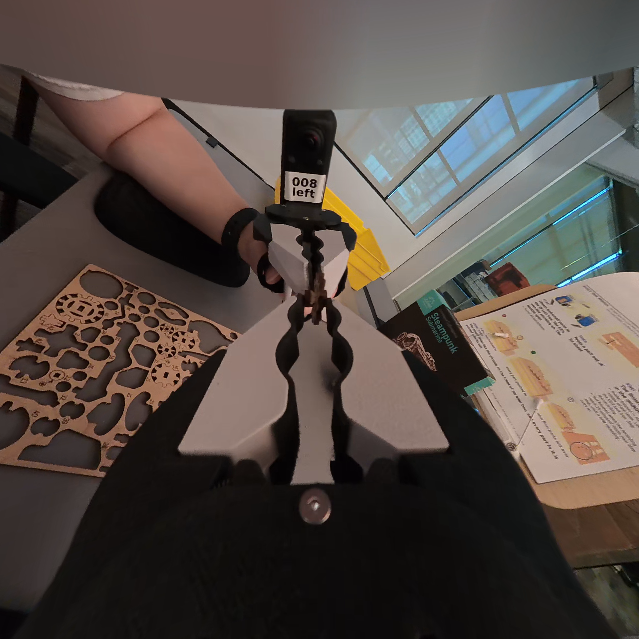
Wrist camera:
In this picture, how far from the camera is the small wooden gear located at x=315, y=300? approx. 6.0 in
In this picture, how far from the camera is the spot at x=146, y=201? approx. 12.7 in
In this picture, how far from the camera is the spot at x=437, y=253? approx. 133.5 in
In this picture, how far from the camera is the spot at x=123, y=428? approx. 7.6 in
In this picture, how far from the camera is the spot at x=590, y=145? approx. 101.9 in
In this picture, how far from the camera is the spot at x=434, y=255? approx. 134.5 in
